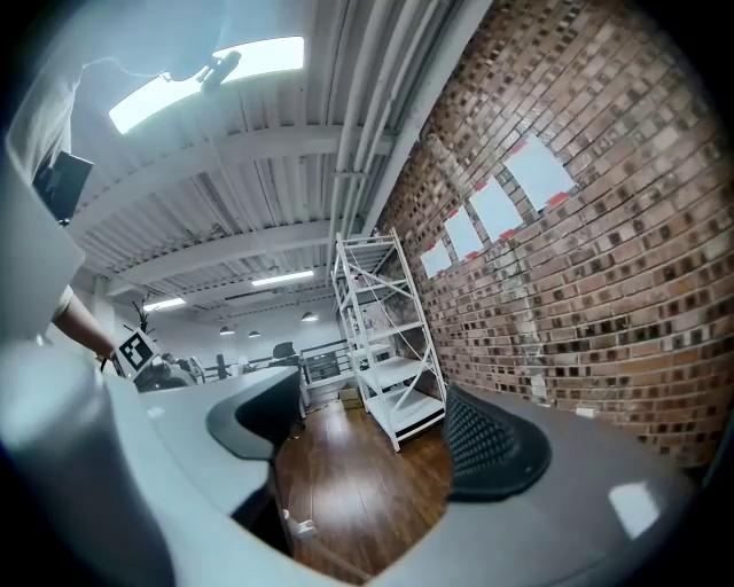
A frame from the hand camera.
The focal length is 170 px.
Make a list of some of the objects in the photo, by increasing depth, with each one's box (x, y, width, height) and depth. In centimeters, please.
white paper sheet: [470, 177, 52, 64]; 73.7 cm
white paper sheet: [445, 205, 38, 56]; 100.3 cm
white paper sheet: [421, 240, 30, 39]; 128.4 cm
black mesh chair: [268, 342, 31, 25]; 195.4 cm
white metal shelf rack: [331, 229, 115, 223]; 206.9 cm
cardboard box: [338, 388, 24, 21]; 223.7 cm

